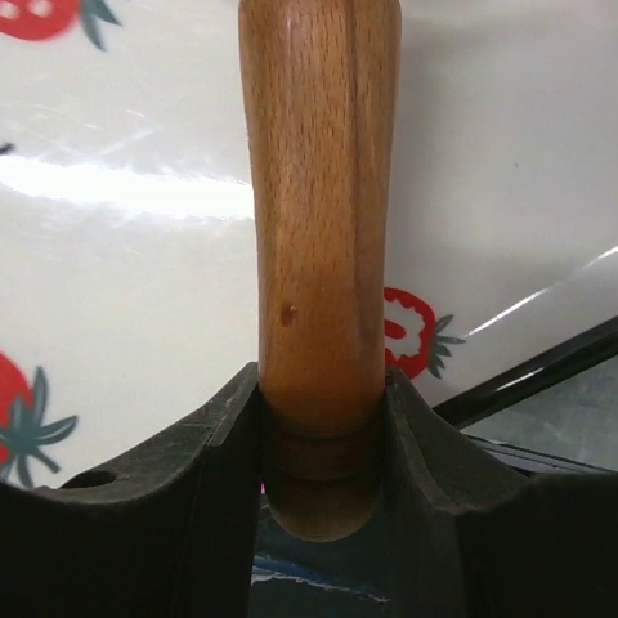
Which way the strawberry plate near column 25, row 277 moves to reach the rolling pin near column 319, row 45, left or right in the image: right.
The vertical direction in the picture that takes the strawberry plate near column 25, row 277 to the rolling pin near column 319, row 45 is up.
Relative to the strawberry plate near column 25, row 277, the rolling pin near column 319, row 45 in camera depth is closer.
